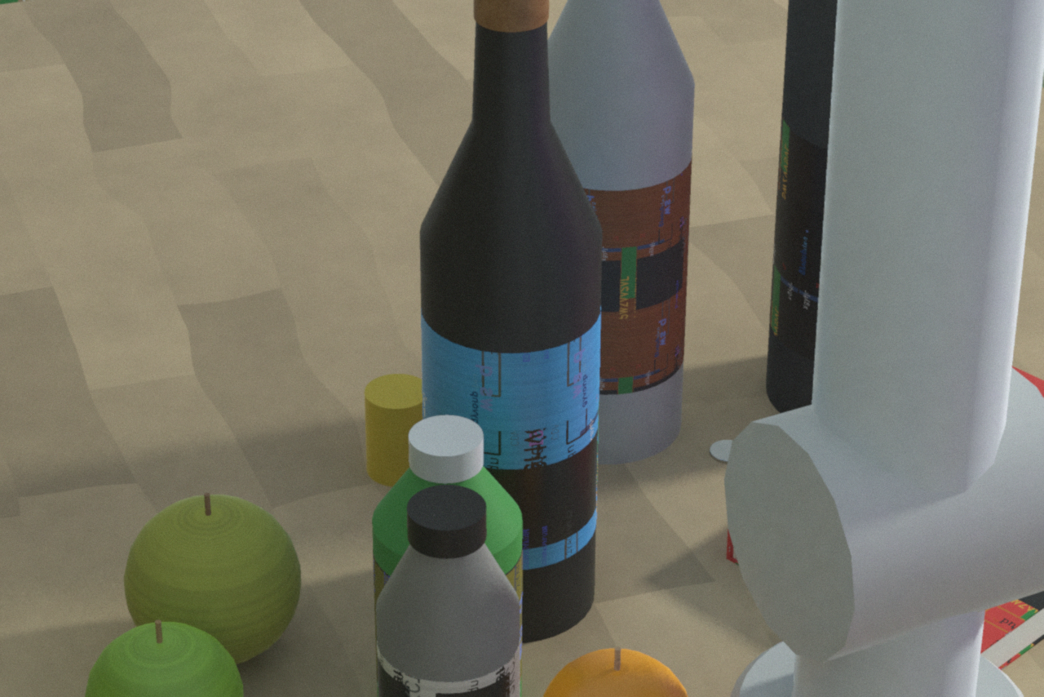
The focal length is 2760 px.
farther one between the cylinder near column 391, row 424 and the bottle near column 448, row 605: the cylinder
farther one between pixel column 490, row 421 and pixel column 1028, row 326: pixel column 1028, row 326
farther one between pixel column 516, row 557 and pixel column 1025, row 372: pixel column 1025, row 372
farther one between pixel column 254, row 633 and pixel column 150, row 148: pixel column 150, row 148
